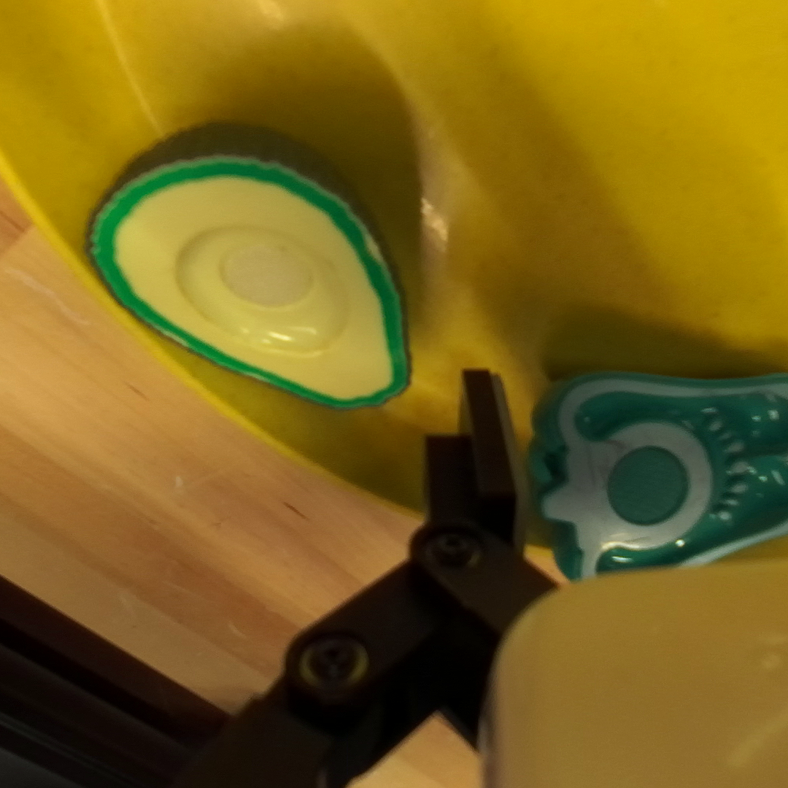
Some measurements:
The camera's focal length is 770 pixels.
Question: Please tell me the depth of the green-rimmed white slice at (234, 250) as seen from the camera. In inches, please. Tell me briefly.
Answer: The distance between the lens and the green-rimmed white slice at (234, 250) is 5.1 in.

Question: Can I get the width of the green-rimmed white slice at (234, 250)? In inches, please. Tell me briefly.
Answer: The width of the green-rimmed white slice at (234, 250) is 2.1 in.

